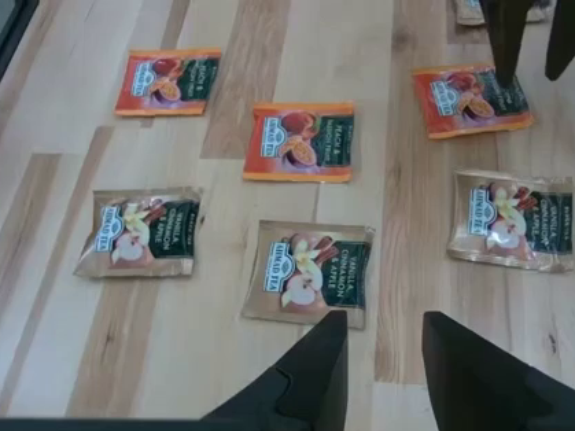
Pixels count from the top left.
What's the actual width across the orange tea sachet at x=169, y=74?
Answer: 7.3cm
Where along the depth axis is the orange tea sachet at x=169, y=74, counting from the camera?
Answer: 34.7cm
